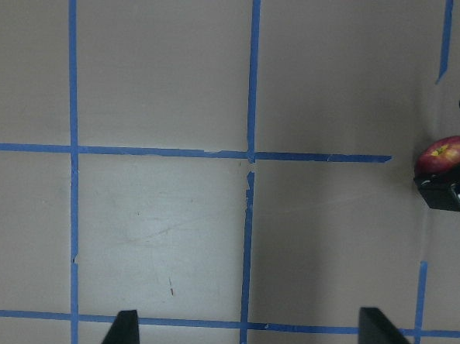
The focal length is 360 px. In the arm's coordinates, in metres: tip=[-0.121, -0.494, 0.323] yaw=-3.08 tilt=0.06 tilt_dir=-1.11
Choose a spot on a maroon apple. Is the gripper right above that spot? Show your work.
Maroon apple: pixel (444, 153)
Where the gripper would land: (235, 216)
Offset right in the picture ~ 0.244 m
Offset up in the picture ~ 0.079 m
Picture right, in the arm's axes = (cos(yaw), sin(yaw)) = (cos(-3.08), sin(-3.08)) = (-0.998, -0.062)
Picture up, in the arm's axes = (-sin(yaw), cos(yaw)) = (0.062, -0.998)
Move = offset right * picture right + offset up * picture up = 0.244 * (-0.998, -0.062) + 0.079 * (0.062, -0.998) = (-0.239, -0.094) m
Target = tip + move = (-0.121, -0.494) + (-0.239, -0.094) = (-0.360, -0.588) m
Distance to move = sqrt((-0.239)**2 + (-0.094)**2) = 0.257 m
Lined up (within 0.02 m)? 0.257 >= 0.02, so no
